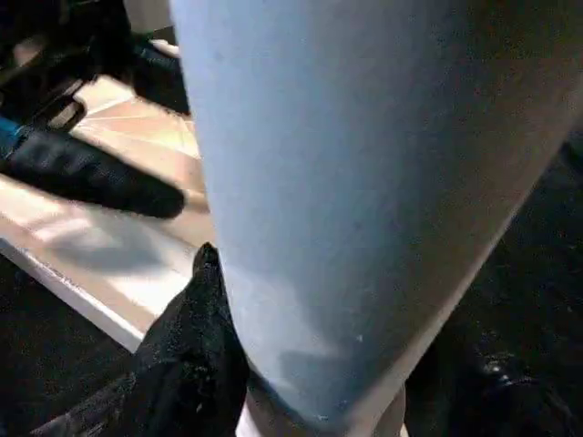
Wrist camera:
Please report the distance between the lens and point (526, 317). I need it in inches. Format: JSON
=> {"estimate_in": 7.6}
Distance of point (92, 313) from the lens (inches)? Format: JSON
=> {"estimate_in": 8.2}
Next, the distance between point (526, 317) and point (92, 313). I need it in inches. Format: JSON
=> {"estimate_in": 9.5}
